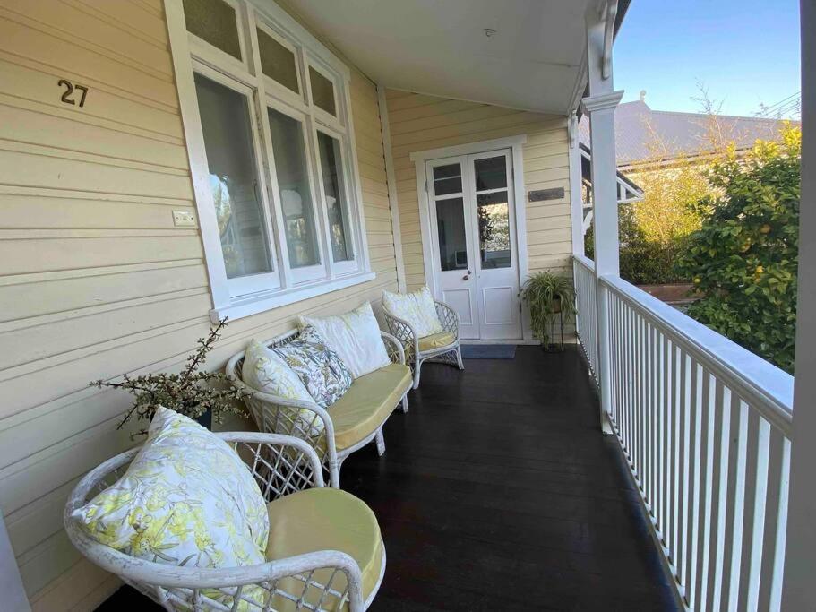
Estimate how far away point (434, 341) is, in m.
3.803
